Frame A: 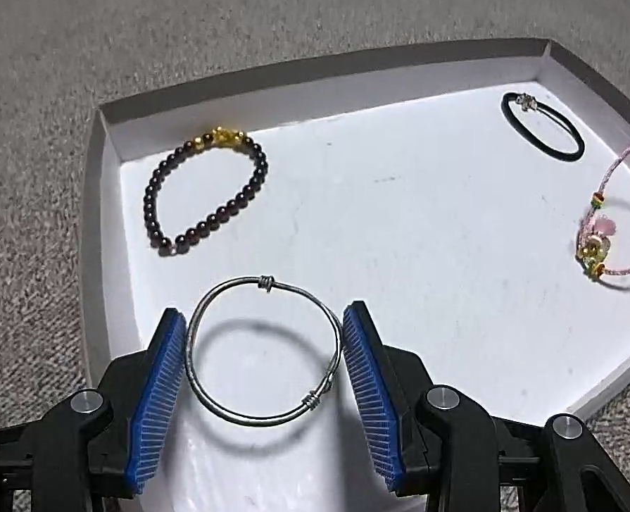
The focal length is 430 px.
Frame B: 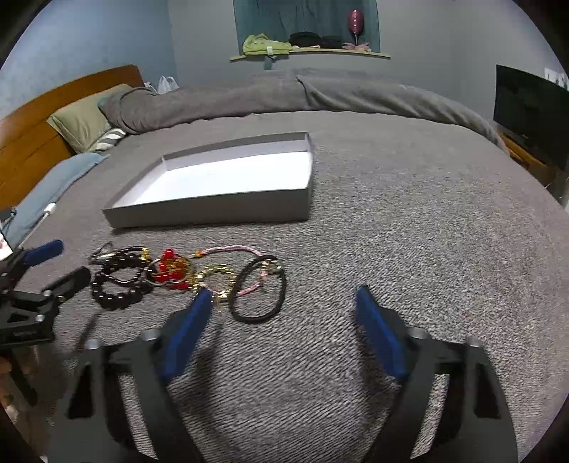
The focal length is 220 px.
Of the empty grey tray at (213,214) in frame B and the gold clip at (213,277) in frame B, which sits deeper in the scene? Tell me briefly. I think the empty grey tray.
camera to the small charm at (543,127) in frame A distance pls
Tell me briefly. Looks like 232 mm.
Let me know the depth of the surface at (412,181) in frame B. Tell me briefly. Maybe 252 mm.
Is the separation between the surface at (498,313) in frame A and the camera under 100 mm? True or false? False
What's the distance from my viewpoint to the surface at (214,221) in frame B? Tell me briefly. It's 226 mm away.
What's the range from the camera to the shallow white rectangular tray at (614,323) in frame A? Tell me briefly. It's roughly 156 mm from the lens.
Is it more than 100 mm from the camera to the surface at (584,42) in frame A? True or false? True
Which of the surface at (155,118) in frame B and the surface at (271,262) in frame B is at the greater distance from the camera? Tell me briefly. The surface at (155,118) in frame B is further.
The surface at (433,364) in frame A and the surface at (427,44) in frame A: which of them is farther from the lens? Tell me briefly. That's the surface at (427,44) in frame A.
